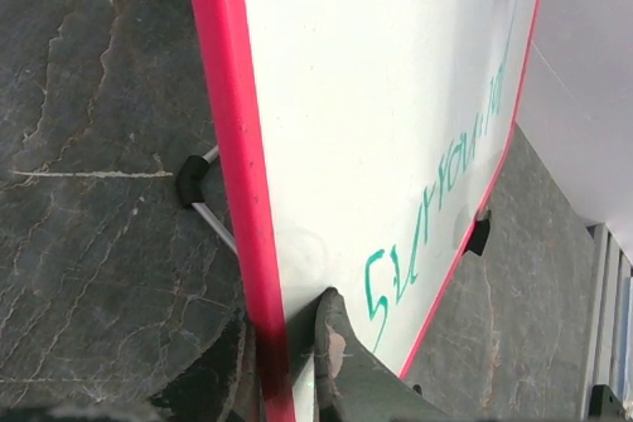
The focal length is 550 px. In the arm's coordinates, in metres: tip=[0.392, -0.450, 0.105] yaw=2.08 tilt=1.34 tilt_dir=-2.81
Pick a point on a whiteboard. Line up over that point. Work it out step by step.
Whiteboard: at (365, 29)
Going straight down, the gripper lands at: (143, 357)
Gap right in the image ≈ -0.017 m (measured parallel to the ground, though from here the point appears right of the landing spot)
Gap up in the image ≈ 0.050 m
Image right, in the arm's axes = (cos(yaw), sin(yaw)) = (cos(2.08), sin(2.08)) = (-0.487, 0.873)
Image up, in the arm's axes = (-sin(yaw), cos(yaw)) = (-0.873, -0.487)
Move = gap right * image right + gap up * image up = -0.017 * (-0.487, 0.873) + 0.050 * (-0.873, -0.487) = (-0.035, -0.039) m
New position = tip + move = (0.392, -0.450) + (-0.035, -0.039) = (0.357, -0.489) m
Distance to move = sqrt((-0.035)^2 + (-0.039)^2) = 0.052 m
Lined up to begin with (within 0.02 m)? 0.052 >= 0.02, so no
